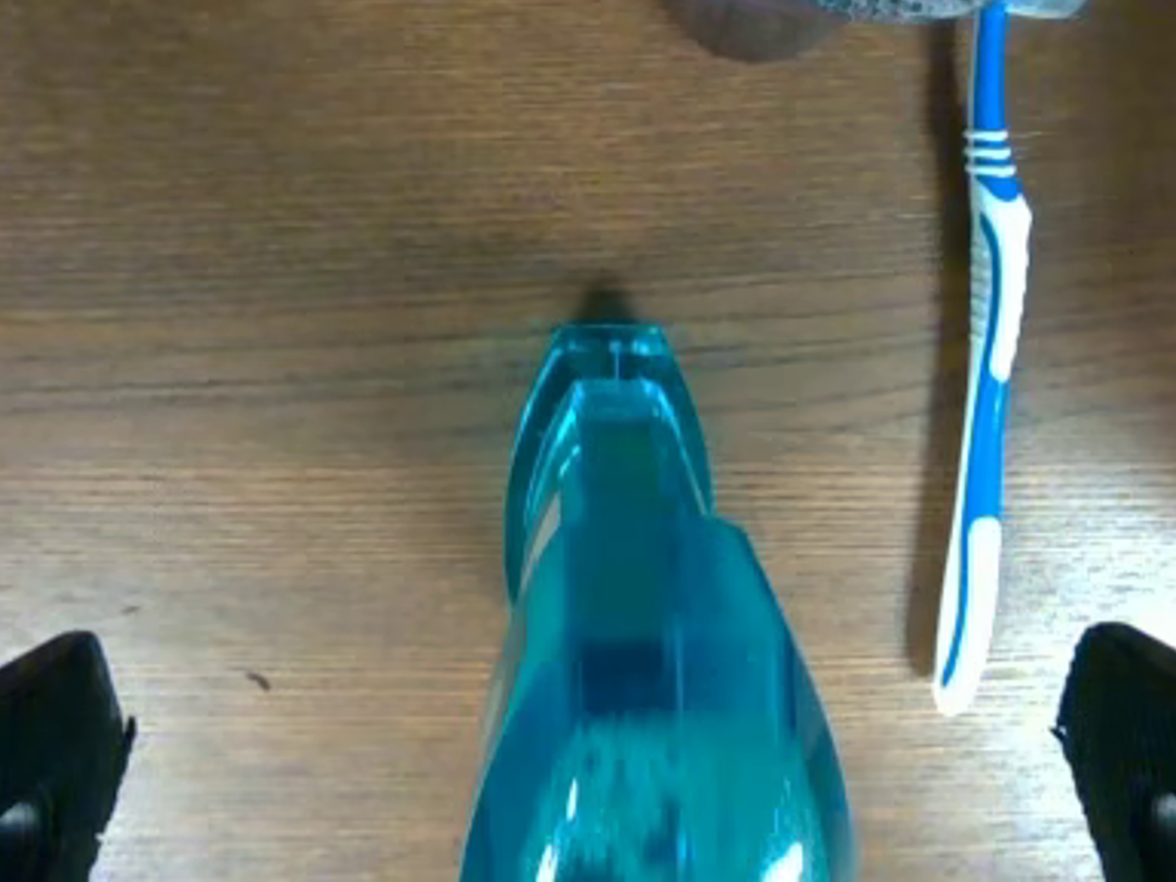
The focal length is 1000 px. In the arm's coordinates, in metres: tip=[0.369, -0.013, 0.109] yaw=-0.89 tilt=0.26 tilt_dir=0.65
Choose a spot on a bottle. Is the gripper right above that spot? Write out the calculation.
Bottle: pixel (656, 776)
Where the gripper would land: (594, 684)
Offset right in the image ≈ 0.005 m
Offset up in the image ≈ 0.000 m
Image right, in the arm's axes = (cos(yaw), sin(yaw)) = (cos(-0.89), sin(-0.89)) = (0.629, -0.777)
Image up, in the arm's axes = (-sin(yaw), cos(yaw)) = (0.777, 0.629)
Move = offset right * image right + offset up * image up = 0.005 * (0.629, -0.777) + 0.000 * (0.777, 0.629) = (0.003, -0.004) m
Target = tip + move = (0.369, -0.013) + (0.003, -0.004) = (0.372, -0.017) m
Distance to move = sqrt(0.003^2 + (-0.004)^2) = 0.005 m
Lined up (within 0.02 m)? 0.005 < 0.02, so yes
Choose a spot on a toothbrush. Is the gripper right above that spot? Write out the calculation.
Toothbrush: pixel (999, 255)
Where the gripper would land: (594, 684)
Offset right in the image ≈ 0.081 m
Offset up in the image ≈ 0.028 m
Image right, in the arm's axes = (cos(yaw), sin(yaw)) = (cos(-0.89), sin(-0.89)) = (0.629, -0.777)
Image up, in the arm's axes = (-sin(yaw), cos(yaw)) = (0.777, 0.629)
Move = offset right * image right + offset up * image up = 0.081 * (0.629, -0.777) + 0.028 * (0.777, 0.629) = (0.073, -0.045) m
Target = tip + move = (0.369, -0.013) + (0.073, -0.045) = (0.442, -0.058) m
Distance to move = sqrt(0.073^2 + (-0.045)^2) = 0.086 m
Lined up (within 0.02 m)? 0.086 >= 0.02, so no
